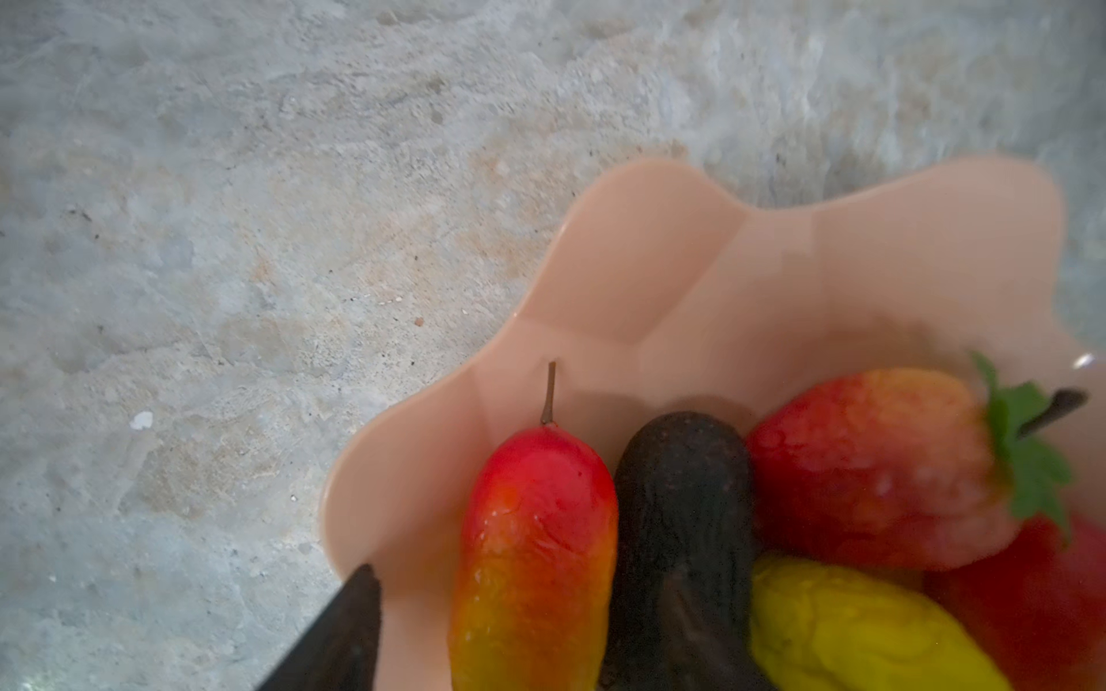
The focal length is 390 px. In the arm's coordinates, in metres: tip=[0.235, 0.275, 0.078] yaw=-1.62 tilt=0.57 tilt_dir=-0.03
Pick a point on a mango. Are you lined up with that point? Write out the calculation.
Mango: at (533, 539)
Spot straight below the gripper: (534, 580)
Offset right in the picture: about 0.000 m
Offset up in the picture: about 0.009 m
Picture right, in the arm's axes = (cos(yaw), sin(yaw)) = (cos(-1.62), sin(-1.62)) = (-0.049, -0.999)
Picture up, in the arm's axes = (-sin(yaw), cos(yaw)) = (0.999, -0.049)
Move = offset right * picture right + offset up * picture up = 0.000 * (-0.049, -0.999) + 0.009 * (0.999, -0.049) = (0.009, 0.000) m
Target = tip + move = (0.235, 0.275) + (0.009, 0.000) = (0.244, 0.275) m
Length of the move = sqrt(0.009^2 + 0.000^2) = 0.009 m
Lined up (within 0.02 m)? 0.009 < 0.02, so yes
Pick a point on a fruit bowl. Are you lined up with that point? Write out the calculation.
Fruit bowl: at (689, 269)
Spot straight below the gripper: (534, 580)
Offset right in the picture: about 0.044 m
Offset up in the picture: about 0.076 m
Picture right, in the arm's axes = (cos(yaw), sin(yaw)) = (cos(-1.62), sin(-1.62)) = (-0.049, -0.999)
Picture up, in the arm's axes = (-sin(yaw), cos(yaw)) = (0.999, -0.049)
Move = offset right * picture right + offset up * picture up = 0.044 * (-0.049, -0.999) + 0.076 * (0.999, -0.049) = (0.074, -0.048) m
Target = tip + move = (0.235, 0.275) + (0.074, -0.048) = (0.309, 0.227) m
Length of the move = sqrt(0.074^2 + (-0.048)^2) = 0.088 m
Lined up (within 0.02 m)? 0.088 >= 0.02, so no
